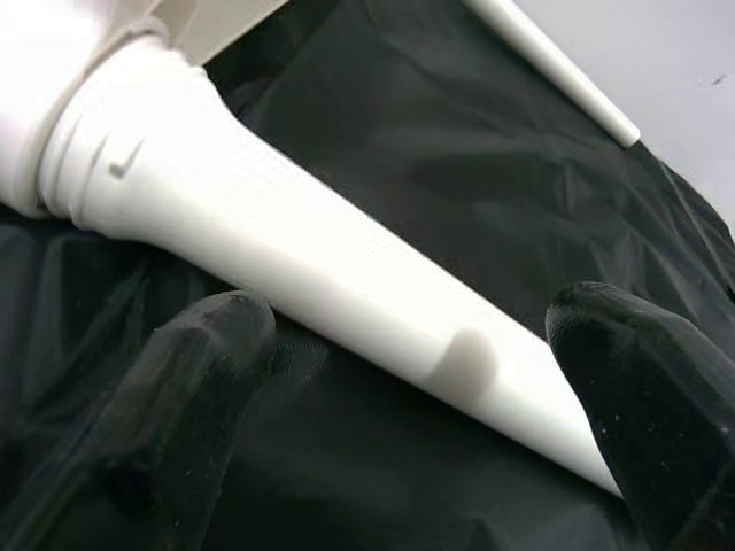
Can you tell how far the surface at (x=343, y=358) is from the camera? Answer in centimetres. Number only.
14.3
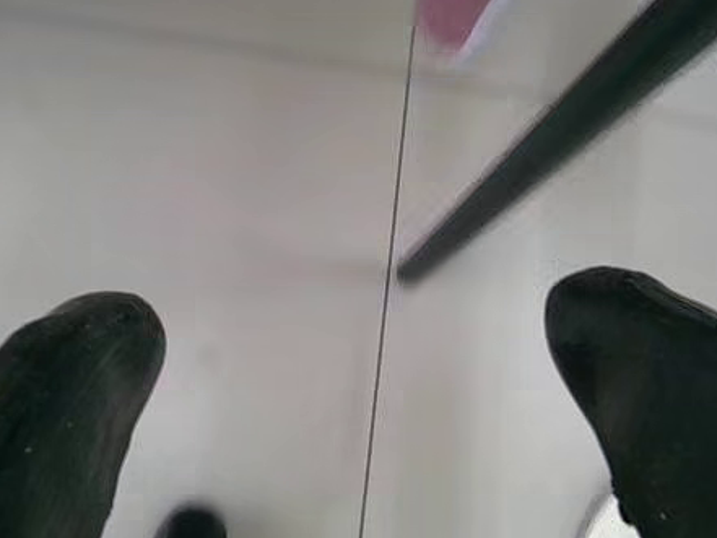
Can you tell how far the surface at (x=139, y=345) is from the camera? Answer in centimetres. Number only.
9.1
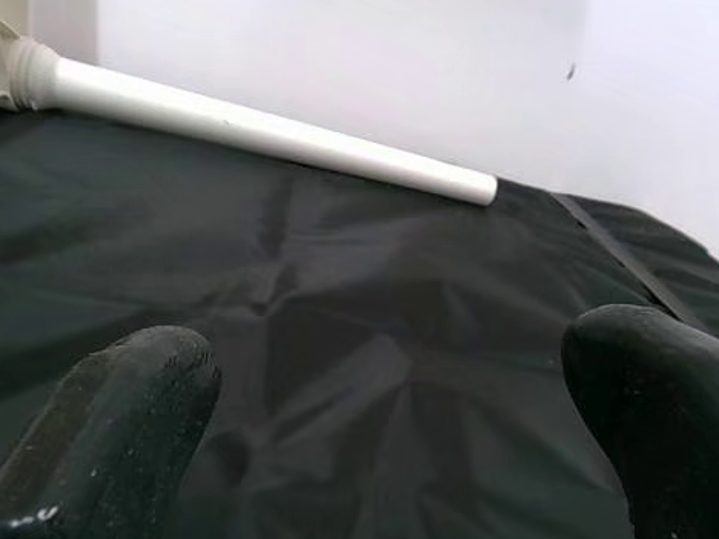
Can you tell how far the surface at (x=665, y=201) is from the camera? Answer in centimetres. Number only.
65.9
